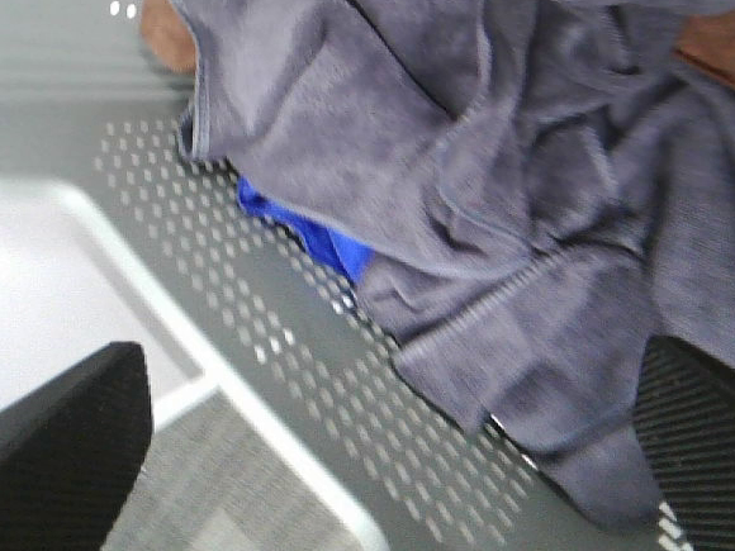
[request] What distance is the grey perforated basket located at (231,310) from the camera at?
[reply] approx. 27.0 cm
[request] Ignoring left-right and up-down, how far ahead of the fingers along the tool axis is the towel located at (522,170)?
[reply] approx. 18.1 cm
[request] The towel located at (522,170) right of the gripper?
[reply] yes
